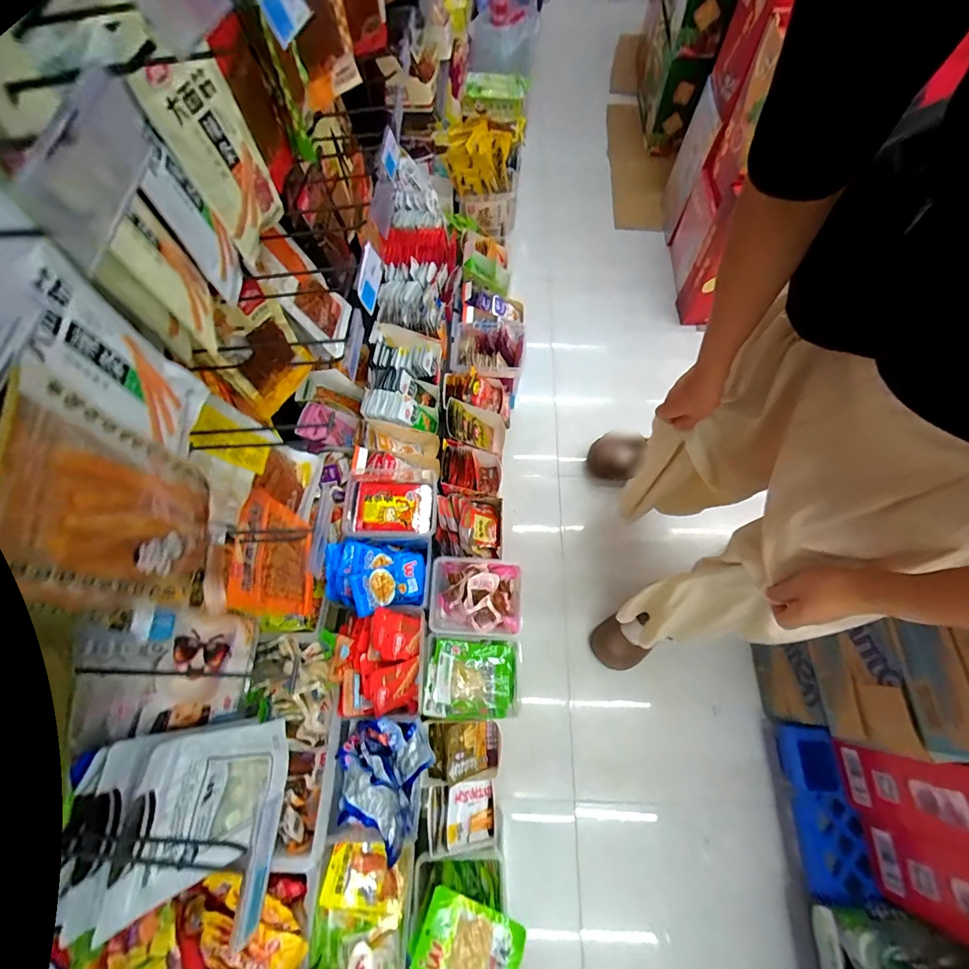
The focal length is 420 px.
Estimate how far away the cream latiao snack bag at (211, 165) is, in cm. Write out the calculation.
Endpoints: (139, 68), (249, 263)
Real span ≈ 28.7 cm
Apparent span = sqrt((249 - 139)^2 + (263 - 68)^2) = 224 px
Depth = focal length * real span / apparent span = 420 * 28.7 / 224 = 53.8 cm
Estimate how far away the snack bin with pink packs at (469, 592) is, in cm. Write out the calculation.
Endpoints: (429, 598), (520, 598)
Real span ≈ 20.3 cm
Apparent span = 520 - 429 = 91 px
Depth = focal length * real span / apparent span = 420 * 20.3 / 91 = 93.7 cm
